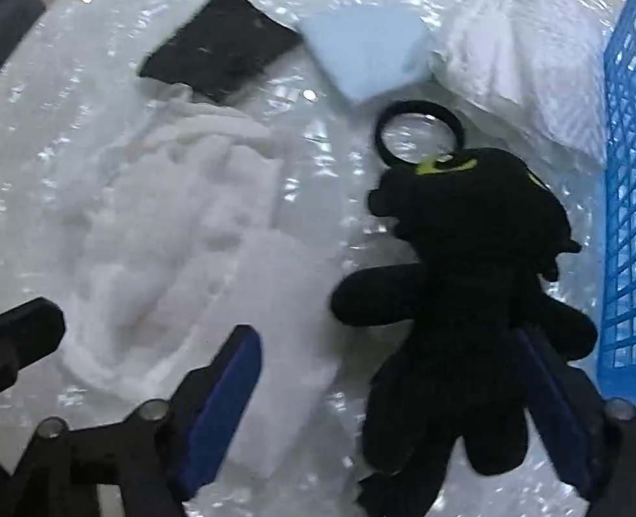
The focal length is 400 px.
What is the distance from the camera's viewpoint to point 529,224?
10.5 cm

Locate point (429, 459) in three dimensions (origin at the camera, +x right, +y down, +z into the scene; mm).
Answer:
(32, 63, 109)

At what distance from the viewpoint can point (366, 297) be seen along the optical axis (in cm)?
12.9

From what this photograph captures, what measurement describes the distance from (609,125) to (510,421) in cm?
14.6

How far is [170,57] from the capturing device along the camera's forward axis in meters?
0.206

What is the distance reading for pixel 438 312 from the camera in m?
0.113

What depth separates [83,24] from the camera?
0.251 meters

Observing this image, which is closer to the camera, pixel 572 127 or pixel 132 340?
pixel 572 127

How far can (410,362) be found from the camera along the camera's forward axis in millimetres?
112

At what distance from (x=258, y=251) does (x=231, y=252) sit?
13 millimetres

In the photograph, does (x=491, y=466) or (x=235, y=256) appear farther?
(x=235, y=256)

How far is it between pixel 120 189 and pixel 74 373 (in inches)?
3.85

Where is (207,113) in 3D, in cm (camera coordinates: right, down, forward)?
(-6.2, -7.6, 20.0)

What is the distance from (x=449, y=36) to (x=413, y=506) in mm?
198

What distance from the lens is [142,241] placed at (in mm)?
182

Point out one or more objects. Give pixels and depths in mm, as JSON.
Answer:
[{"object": "black plush toy", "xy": [468, 275], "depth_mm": 111}]

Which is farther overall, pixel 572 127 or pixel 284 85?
pixel 284 85

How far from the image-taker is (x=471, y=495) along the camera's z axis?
5.14 inches
